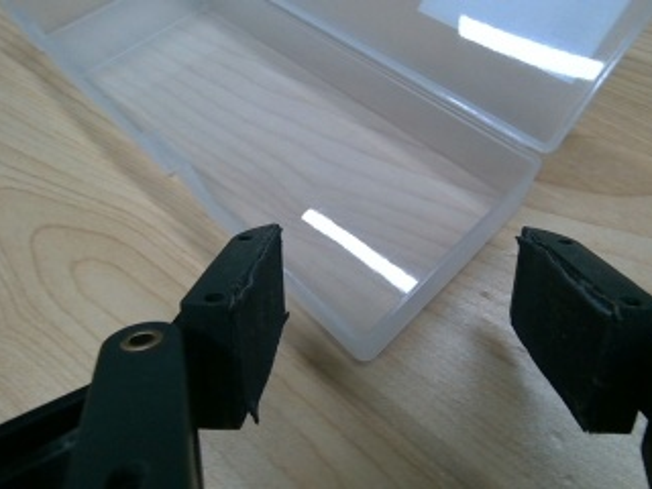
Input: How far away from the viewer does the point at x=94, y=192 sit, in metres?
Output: 0.156 metres.
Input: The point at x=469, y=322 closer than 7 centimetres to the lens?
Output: No.
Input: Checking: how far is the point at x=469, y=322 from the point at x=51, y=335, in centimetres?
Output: 11.5 centimetres.
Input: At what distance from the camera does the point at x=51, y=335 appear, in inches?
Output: 5.1 inches.
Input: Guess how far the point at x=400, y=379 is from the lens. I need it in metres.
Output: 0.110 metres.
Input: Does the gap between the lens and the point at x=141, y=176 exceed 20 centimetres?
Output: No.
